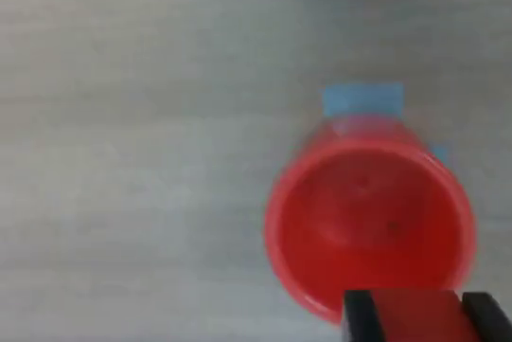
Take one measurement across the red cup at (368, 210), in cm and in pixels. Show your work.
Real size: about 9.0 cm
Endpoints: (265, 241), (459, 184)
Apparent size = sqrt((459 - 265)^2 + (241 - 184)^2) = 202 px
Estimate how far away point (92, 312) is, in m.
0.374
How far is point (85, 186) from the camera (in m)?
0.351
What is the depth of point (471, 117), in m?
0.319
